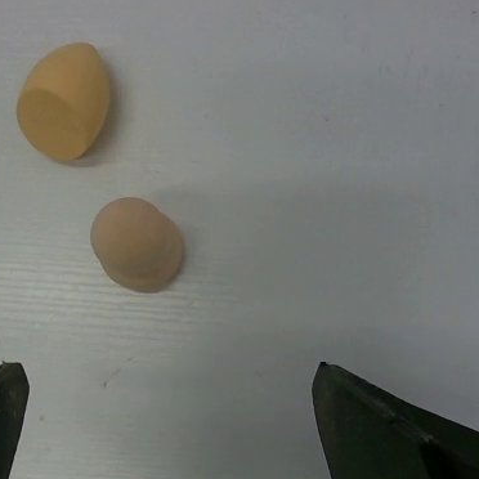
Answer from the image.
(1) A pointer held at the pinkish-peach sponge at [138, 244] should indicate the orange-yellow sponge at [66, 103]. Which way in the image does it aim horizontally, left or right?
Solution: left
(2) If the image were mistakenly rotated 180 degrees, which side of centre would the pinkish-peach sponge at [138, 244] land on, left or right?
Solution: right
